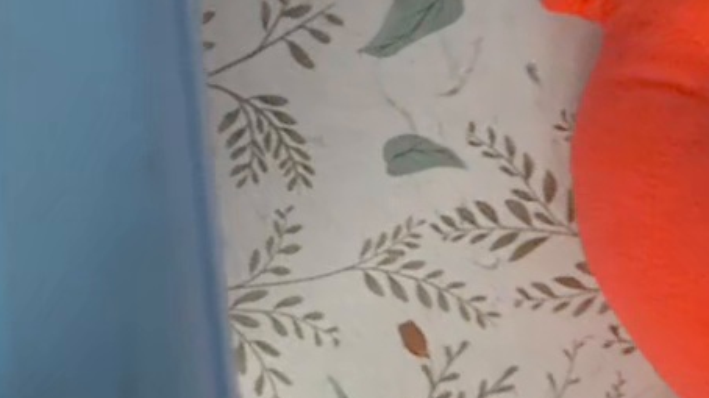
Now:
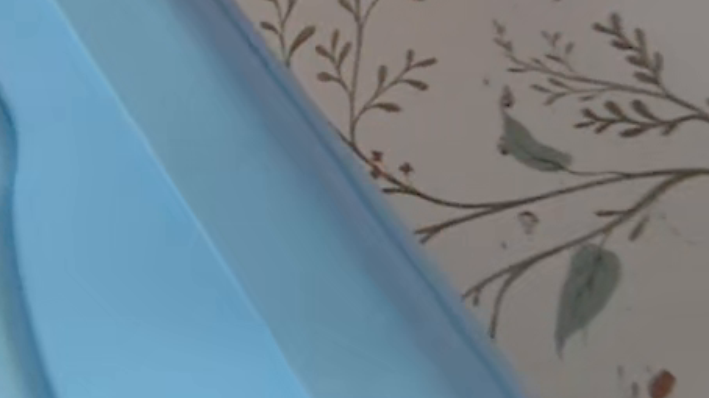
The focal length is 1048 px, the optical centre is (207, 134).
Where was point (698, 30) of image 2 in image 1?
out of view
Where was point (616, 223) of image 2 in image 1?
out of view
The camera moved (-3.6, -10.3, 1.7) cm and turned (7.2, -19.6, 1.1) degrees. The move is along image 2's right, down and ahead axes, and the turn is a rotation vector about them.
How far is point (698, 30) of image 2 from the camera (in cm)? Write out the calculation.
In image 1: out of view, so can't triangulate
Depth: about 31.7 cm
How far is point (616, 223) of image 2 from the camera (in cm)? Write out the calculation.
In image 1: out of view, so can't triangulate
Depth: about 31.2 cm
